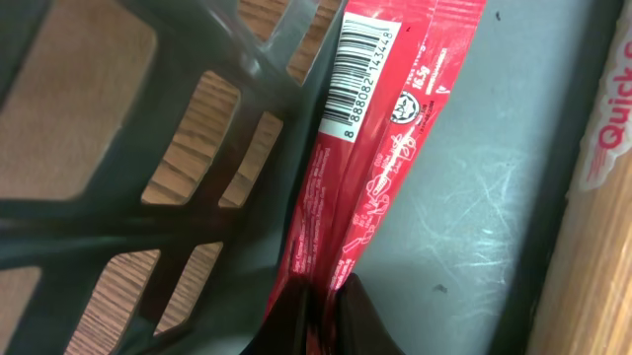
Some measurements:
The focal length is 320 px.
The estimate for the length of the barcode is four centimetres.
